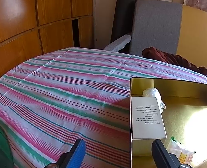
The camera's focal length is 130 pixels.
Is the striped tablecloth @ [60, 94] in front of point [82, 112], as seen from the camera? nope
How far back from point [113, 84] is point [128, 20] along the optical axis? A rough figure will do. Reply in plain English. About 0.65 meters further away.
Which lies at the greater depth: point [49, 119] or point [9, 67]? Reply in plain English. Point [9, 67], I'd say.
